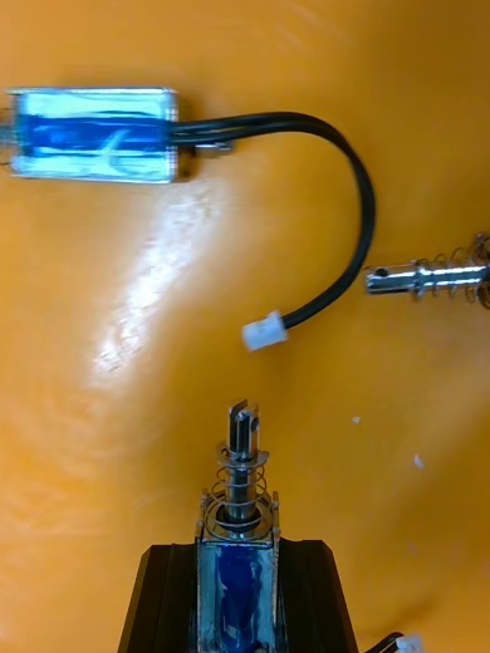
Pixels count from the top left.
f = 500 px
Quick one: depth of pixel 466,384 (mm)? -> 107 mm
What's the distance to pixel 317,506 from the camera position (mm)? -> 120 mm
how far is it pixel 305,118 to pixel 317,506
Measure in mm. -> 87 mm
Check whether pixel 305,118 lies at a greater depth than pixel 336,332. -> No
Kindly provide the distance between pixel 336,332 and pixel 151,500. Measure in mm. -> 62 mm
